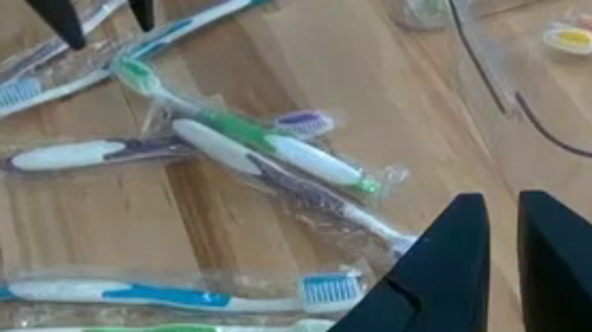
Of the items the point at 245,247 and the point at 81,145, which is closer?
the point at 245,247

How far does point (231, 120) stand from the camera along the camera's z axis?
401 mm

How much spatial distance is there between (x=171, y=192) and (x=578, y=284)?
0.338m

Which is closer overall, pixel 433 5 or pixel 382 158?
pixel 382 158

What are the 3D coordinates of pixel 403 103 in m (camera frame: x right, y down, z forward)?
(0.063, -0.036, 0.398)

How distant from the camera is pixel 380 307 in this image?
0.225 ft

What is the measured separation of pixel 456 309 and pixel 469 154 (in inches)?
12.36

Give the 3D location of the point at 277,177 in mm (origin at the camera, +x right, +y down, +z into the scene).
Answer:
(-8, 6, 376)

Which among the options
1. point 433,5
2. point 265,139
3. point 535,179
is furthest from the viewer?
point 433,5

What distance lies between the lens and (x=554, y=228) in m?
0.085

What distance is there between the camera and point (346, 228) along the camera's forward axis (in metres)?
0.358

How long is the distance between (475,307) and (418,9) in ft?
1.248

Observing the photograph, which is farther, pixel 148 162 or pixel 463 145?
pixel 148 162

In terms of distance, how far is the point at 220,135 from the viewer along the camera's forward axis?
0.392m

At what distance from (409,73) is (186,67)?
5.45 inches

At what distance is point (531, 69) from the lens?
1.286 feet

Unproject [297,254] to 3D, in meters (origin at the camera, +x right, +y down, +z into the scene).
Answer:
(0.002, 0.044, 0.359)

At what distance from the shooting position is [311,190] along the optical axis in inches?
14.45

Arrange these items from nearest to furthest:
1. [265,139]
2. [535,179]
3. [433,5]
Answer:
1. [535,179]
2. [265,139]
3. [433,5]

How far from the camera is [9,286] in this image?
37.9 centimetres

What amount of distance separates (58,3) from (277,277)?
0.182m

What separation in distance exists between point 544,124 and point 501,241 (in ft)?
0.252

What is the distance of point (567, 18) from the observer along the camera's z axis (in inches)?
15.98
